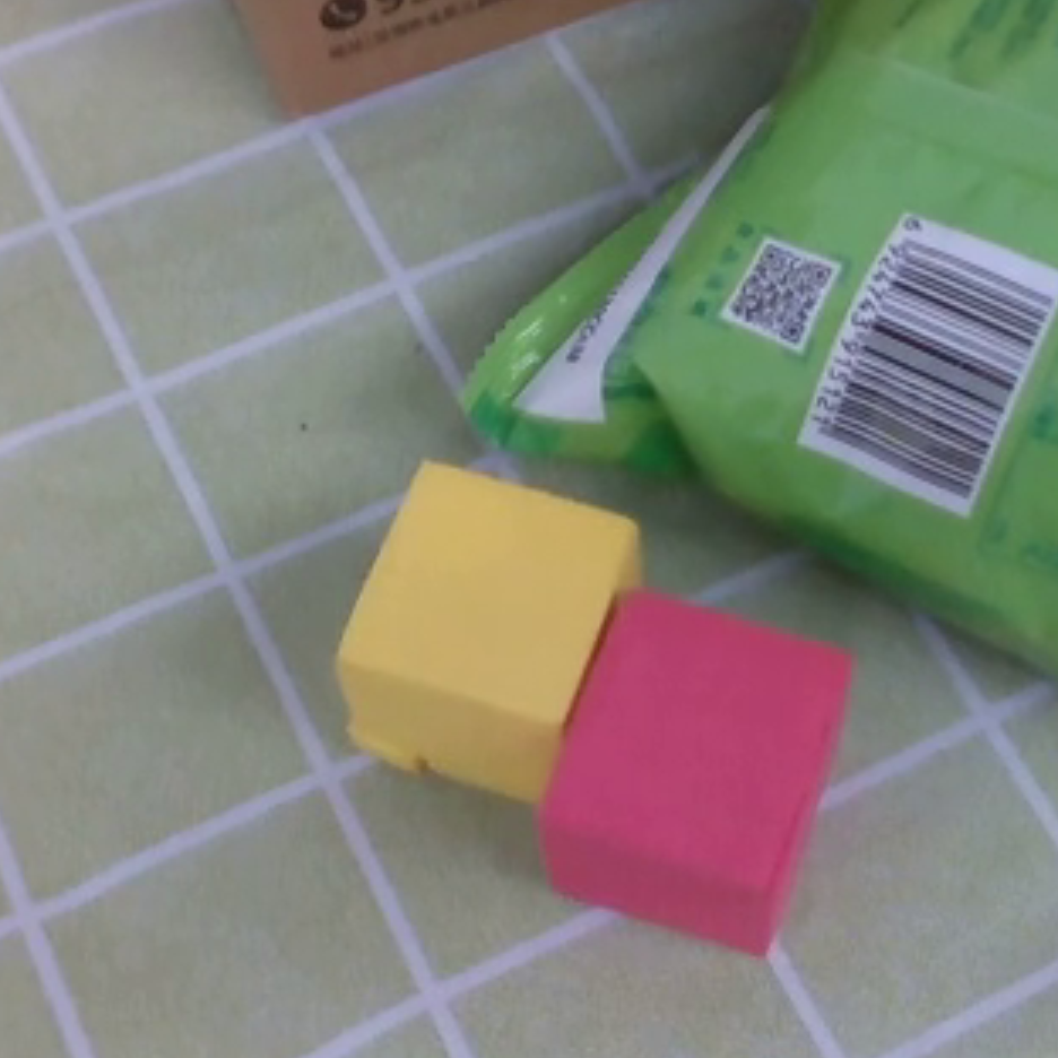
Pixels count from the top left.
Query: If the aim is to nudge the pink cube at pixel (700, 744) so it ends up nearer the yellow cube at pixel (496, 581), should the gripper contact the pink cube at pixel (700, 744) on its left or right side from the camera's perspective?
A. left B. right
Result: B
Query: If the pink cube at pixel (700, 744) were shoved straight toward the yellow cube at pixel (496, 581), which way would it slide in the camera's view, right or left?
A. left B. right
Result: A
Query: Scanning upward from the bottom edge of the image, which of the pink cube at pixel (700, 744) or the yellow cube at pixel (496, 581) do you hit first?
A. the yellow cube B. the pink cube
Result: B
